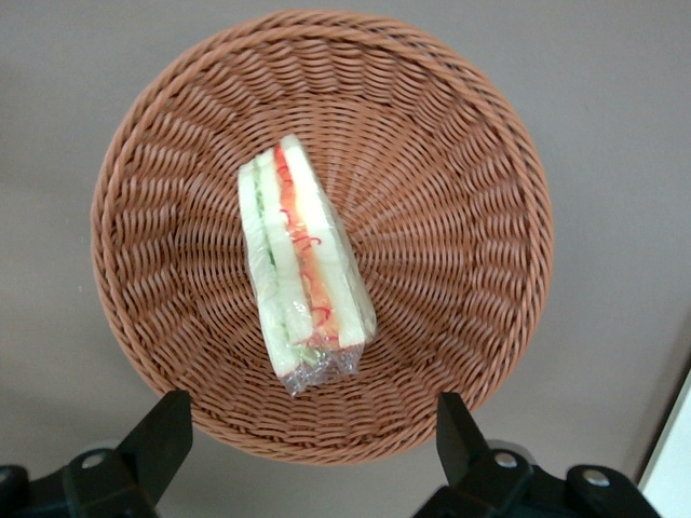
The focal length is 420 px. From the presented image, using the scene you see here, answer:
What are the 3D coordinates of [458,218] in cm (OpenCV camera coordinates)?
(7.9, -3.3, 30.1)

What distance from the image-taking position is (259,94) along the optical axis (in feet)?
0.911

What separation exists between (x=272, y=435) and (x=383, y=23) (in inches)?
10.89

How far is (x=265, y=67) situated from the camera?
25.8 centimetres

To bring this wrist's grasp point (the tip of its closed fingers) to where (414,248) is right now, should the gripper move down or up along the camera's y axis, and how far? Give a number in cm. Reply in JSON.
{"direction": "up", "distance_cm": 6.4}

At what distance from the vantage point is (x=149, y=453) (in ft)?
0.384

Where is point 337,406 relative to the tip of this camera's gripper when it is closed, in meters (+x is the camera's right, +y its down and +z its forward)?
(0.004, 0.055, 0.154)

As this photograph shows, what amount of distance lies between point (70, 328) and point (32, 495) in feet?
0.901

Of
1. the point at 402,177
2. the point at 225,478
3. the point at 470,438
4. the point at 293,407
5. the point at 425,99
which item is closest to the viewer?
the point at 470,438

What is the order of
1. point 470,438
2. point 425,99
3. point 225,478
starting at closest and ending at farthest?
1. point 470,438
2. point 425,99
3. point 225,478

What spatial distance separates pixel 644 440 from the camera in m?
0.357

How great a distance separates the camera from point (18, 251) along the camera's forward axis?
317 millimetres

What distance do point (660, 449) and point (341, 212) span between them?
33.8 centimetres

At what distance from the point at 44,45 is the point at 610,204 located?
423 mm

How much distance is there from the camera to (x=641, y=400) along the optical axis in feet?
1.146

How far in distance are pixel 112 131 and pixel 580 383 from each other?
0.414 m

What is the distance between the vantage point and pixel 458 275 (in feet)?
1.013

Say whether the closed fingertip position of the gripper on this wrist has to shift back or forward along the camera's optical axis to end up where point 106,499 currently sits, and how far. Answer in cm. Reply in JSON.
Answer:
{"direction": "back", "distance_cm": 7.7}

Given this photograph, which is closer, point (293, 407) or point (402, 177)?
point (402, 177)

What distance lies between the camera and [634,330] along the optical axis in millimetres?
337

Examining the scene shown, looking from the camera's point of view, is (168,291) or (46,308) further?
(46,308)

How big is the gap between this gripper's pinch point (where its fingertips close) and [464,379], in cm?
15.8

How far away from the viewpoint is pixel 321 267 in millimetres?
216

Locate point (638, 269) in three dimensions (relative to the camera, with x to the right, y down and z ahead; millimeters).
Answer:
(227, 4, 326)

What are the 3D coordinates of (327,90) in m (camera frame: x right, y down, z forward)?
(-0.014, -0.117, 0.281)

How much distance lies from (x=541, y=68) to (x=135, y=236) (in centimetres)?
30.5

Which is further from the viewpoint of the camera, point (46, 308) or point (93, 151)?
point (46, 308)
